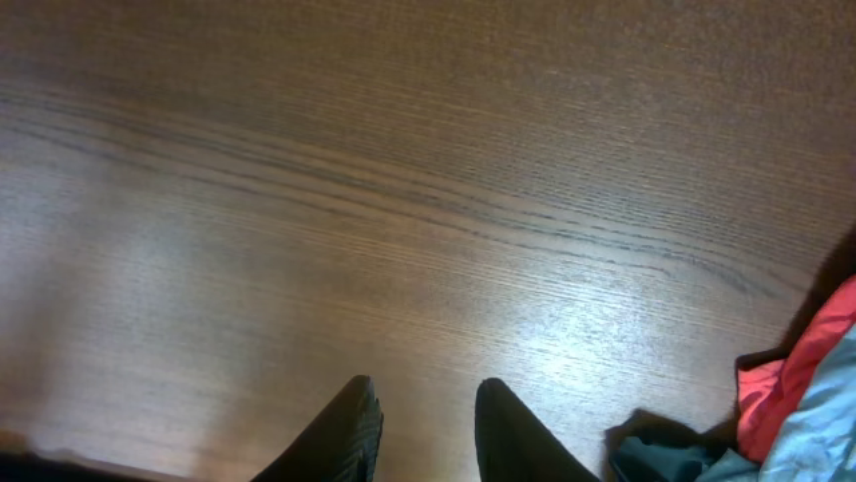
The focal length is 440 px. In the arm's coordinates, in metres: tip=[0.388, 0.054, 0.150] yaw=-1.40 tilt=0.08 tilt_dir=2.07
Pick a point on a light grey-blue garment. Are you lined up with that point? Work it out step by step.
Light grey-blue garment: at (812, 457)
Where the gripper would land: (447, 177)
Gap right in the picture ≈ 0.227 m
Gap up in the picture ≈ -0.160 m
Picture right, in the arm's axes = (cos(yaw), sin(yaw)) = (cos(-1.40), sin(-1.40)) = (0.170, -0.985)
Picture up, in the arm's axes = (-sin(yaw), cos(yaw)) = (0.985, 0.170)
Move = gap right × picture right + gap up × picture up = 0.227 × (0.170, -0.985) + (-0.160) × (0.985, 0.170) = (-0.119, -0.251) m
Goal = tip + move = (0.388, 0.054) + (-0.119, -0.251) = (0.269, -0.197) m
Distance to move = √((-0.119)² + (-0.251)²) = 0.278 m
Lined up (within 0.02 m)? 0.278 ≥ 0.02, so no
